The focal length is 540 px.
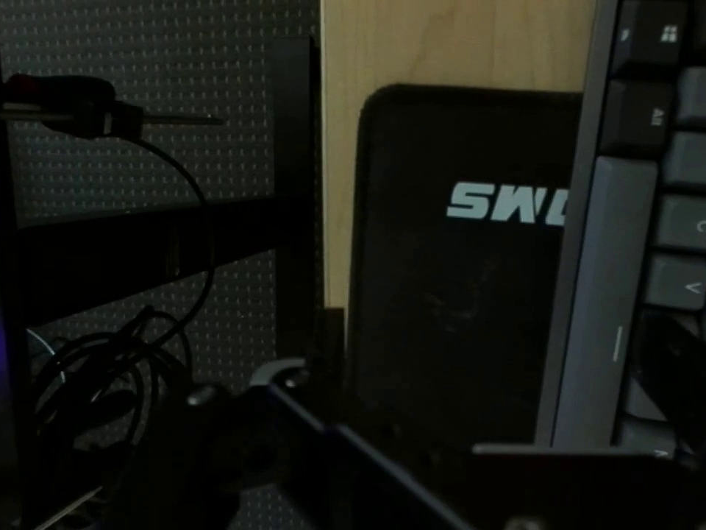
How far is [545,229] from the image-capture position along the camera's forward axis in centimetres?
19.9

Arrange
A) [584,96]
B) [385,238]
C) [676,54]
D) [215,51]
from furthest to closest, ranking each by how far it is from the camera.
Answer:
[215,51] → [385,238] → [584,96] → [676,54]

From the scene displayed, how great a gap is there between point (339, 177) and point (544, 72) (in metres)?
0.09

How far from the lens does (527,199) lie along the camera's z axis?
7.84 inches

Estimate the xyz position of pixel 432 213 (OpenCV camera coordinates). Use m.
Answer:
(0.032, -0.020, 0.211)

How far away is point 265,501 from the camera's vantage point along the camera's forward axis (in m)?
1.21

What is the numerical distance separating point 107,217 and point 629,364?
477mm

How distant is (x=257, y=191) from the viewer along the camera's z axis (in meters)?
1.08

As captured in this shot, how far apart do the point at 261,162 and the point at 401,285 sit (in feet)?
2.95

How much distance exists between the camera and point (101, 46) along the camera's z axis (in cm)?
114.2

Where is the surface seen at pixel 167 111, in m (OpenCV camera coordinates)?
(-0.370, -0.308, 1.119)

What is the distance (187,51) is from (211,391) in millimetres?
1109

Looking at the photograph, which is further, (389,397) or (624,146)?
(389,397)

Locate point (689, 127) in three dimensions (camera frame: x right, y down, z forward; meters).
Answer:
(0.104, -0.042, 0.159)

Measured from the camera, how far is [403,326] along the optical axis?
22.3 cm

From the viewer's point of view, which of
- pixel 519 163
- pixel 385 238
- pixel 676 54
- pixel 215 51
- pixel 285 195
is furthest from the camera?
pixel 215 51

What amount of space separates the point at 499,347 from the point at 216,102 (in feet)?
3.26

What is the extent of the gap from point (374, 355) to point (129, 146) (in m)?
1.08

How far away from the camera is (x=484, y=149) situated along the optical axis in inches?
7.90

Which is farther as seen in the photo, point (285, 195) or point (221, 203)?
point (285, 195)

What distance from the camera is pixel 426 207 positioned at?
21.1 centimetres

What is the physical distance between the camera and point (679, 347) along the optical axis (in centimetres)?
13.2
